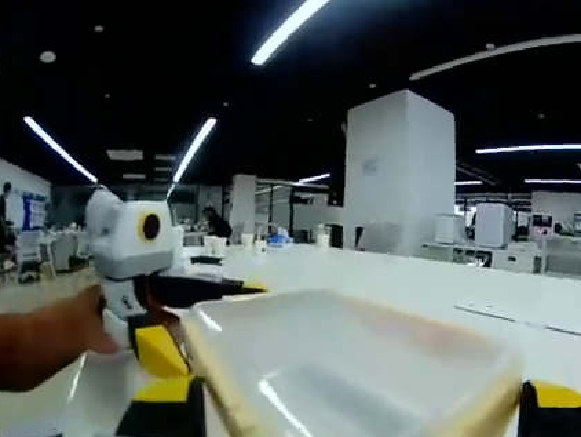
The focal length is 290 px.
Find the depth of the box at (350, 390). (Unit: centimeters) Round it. 21 cm
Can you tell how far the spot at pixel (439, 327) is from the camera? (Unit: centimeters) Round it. 15 cm
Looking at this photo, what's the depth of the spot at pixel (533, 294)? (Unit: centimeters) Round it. 47 cm
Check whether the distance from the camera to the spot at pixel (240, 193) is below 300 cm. nope
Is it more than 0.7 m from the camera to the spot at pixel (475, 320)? nope
